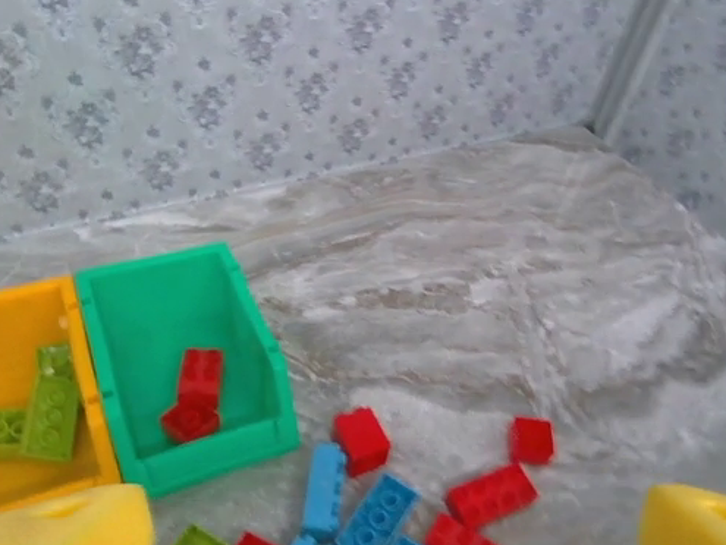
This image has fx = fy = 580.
[INFO] the surface at x=707, y=325 depth value (m): 0.594
[INFO] less depth (the surface at x=555, y=202 vs the surface at x=364, y=405): surface at x=364, y=405
[INFO] foreground pick, the surface at x=297, y=110 vs the surface at x=2, y=380: surface at x=2, y=380
[INFO] the surface at x=304, y=443 / the surface at x=555, y=202 distance (m): 0.454
[INFO] depth to the surface at x=18, y=176 (m): 0.565
[INFO] the surface at x=304, y=443 camera depth (m): 0.455
